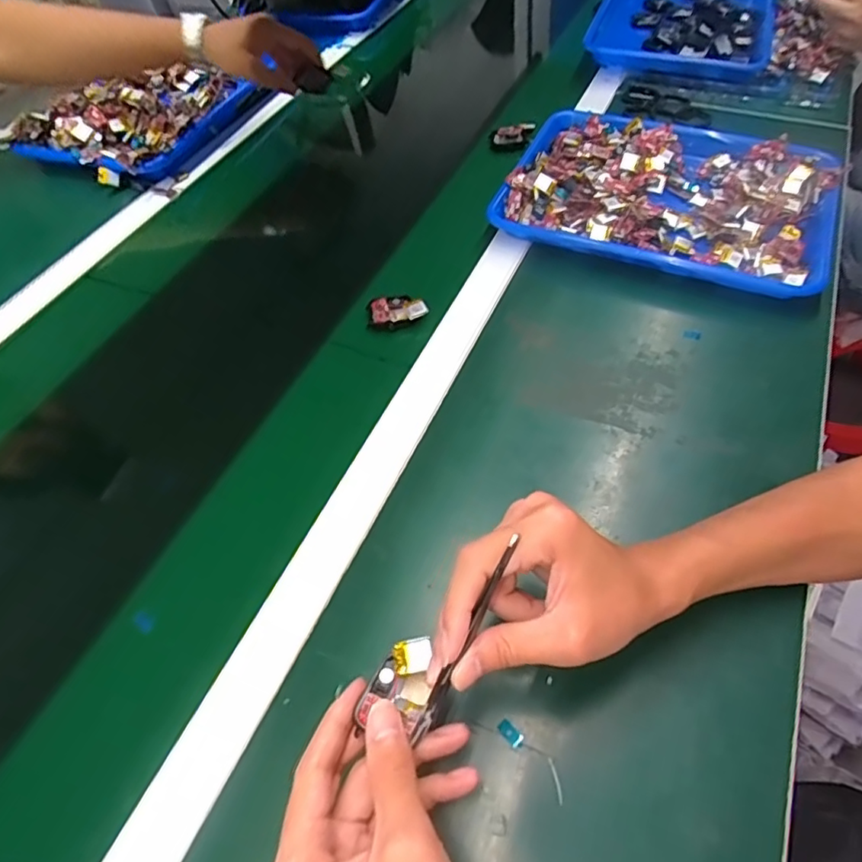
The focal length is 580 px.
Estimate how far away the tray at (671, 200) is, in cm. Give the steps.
Edge pixels: (511, 173), (836, 250)
Physical span ≈ 36.4 cm
Span in the image = √((836 − 511)² + (250 − 173)²) = 334 px
Distance = focal length × physical span ÷ span in the image = 580 × 36.4 ÷ 334 = 63.2 cm
